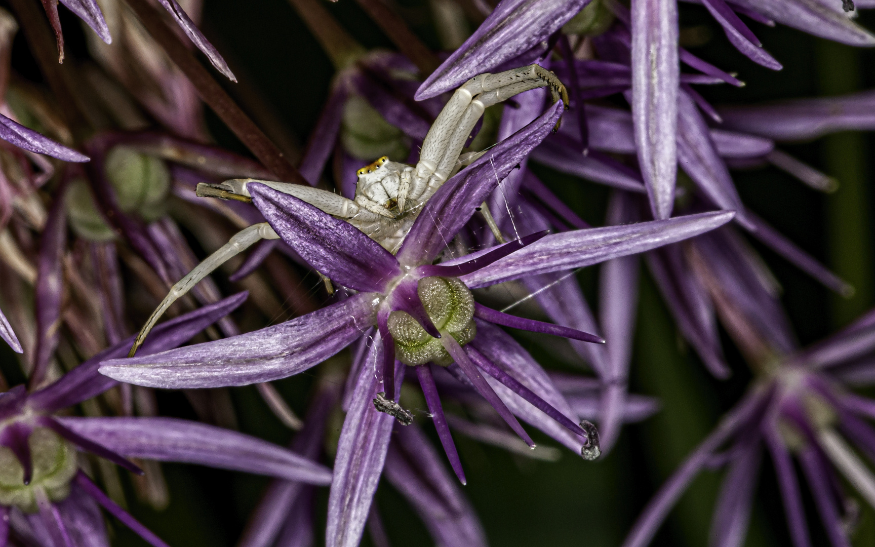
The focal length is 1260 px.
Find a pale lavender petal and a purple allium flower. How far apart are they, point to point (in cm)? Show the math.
Pale lavender petal: pixel (252, 350), depth ~ 4.9 cm
Purple allium flower: pixel (408, 315), depth ~ 5.2 cm
Gap across the image ~ 0.6 cm
Depth gap = 5.2 - 4.9 = 0.3 cm
Total distance = sqrt(gap across the image**2 + depth gap**2) = sqrt(0.6**2 + 0.3**2) = 0.7 cm
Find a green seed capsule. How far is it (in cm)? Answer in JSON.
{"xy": [443, 316], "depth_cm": 5.2}
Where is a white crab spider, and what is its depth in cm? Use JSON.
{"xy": [382, 177], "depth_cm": 5.3}
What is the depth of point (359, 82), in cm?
6.4
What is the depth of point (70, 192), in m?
0.061
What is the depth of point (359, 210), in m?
0.053
